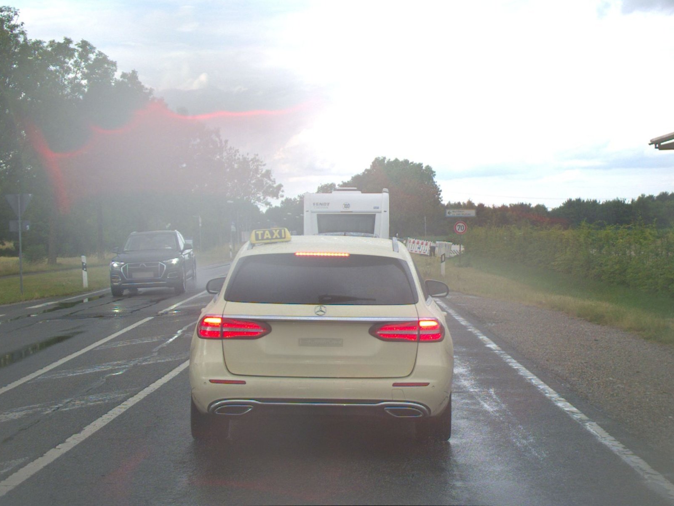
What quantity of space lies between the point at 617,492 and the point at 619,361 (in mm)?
9759

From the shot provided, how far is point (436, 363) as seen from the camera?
30.2ft

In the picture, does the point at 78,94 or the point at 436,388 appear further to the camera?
the point at 78,94

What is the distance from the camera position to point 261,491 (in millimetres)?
9049

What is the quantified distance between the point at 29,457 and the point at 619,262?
34.3m

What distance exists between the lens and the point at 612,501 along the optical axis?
805 centimetres

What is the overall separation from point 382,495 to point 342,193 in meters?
29.6

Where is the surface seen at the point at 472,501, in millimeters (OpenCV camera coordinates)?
(816, 1487, 8715)

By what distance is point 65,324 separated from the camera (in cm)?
2446

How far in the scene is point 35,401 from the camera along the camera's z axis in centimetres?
1297

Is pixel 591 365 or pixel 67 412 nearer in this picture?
pixel 67 412

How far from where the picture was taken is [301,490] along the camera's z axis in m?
8.76

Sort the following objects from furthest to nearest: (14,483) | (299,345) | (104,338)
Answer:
(104,338), (299,345), (14,483)

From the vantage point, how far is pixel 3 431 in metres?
11.0

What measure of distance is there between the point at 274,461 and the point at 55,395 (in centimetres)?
487

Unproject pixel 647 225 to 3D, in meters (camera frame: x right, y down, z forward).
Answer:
(8.42, -0.74, 39.06)

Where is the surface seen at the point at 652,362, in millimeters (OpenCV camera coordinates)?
(3945, 1362, 18016)

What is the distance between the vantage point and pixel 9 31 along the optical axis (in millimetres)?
58389

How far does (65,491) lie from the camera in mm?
8479

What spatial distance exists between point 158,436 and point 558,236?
4607cm

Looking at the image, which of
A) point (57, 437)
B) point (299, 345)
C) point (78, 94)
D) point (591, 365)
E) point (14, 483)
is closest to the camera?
point (14, 483)

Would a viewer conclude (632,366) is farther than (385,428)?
Yes

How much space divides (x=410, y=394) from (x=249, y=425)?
1.04m
